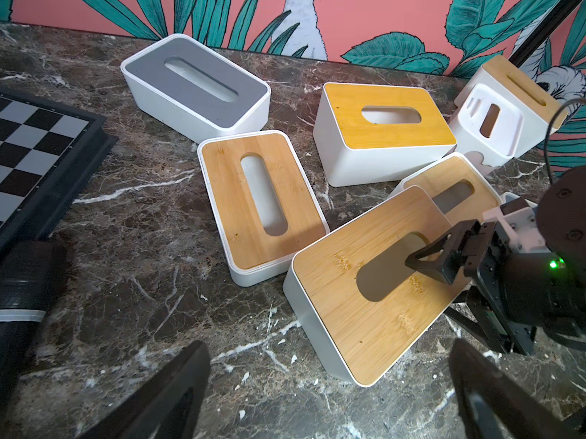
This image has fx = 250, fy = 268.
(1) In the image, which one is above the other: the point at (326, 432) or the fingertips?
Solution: The fingertips.
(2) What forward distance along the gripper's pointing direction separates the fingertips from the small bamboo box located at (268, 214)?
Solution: Around 21.5 centimeters.
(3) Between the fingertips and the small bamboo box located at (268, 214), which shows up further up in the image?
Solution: The small bamboo box located at (268, 214).
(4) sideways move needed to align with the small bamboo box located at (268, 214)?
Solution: Left: 7.3 centimeters.
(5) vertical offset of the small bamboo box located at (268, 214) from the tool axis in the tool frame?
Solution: Down: 5.4 centimeters.
